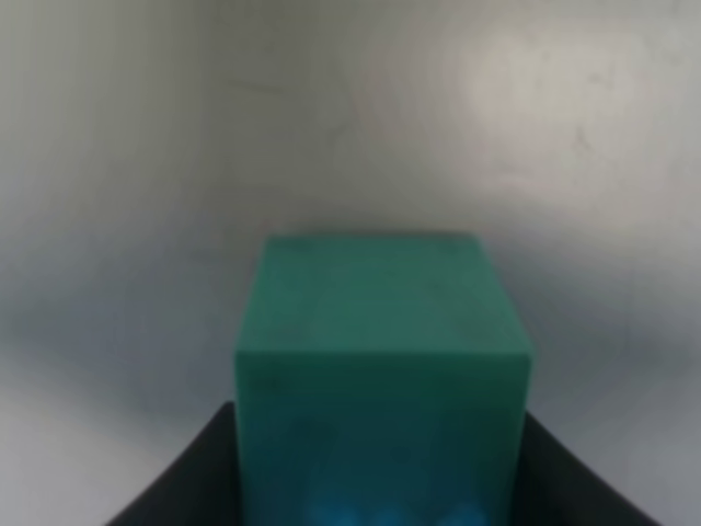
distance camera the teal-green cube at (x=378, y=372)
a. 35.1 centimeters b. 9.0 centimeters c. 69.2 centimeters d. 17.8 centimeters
b
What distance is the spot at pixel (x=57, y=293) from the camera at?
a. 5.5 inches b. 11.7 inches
a
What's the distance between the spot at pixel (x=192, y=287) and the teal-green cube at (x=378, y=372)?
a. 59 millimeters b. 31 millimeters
a
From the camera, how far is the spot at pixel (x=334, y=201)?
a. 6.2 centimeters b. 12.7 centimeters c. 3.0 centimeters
b
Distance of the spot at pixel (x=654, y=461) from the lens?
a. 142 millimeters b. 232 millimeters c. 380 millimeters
a
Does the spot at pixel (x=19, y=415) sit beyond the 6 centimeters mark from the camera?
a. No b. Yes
b
